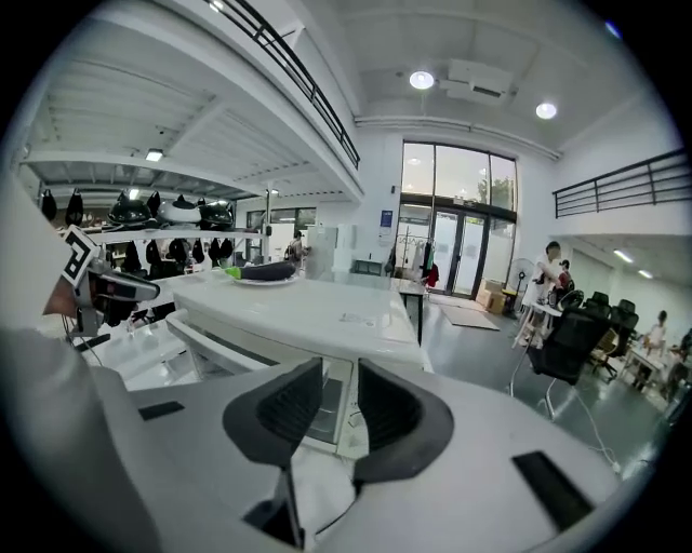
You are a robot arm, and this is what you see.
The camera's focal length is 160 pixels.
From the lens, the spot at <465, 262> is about 3.94 m away.
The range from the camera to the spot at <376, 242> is 4.34 m.
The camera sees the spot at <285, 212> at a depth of 5.22 m.
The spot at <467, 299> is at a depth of 3.99 m.
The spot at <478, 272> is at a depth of 3.84 m.
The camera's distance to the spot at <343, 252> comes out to 4.55 m.
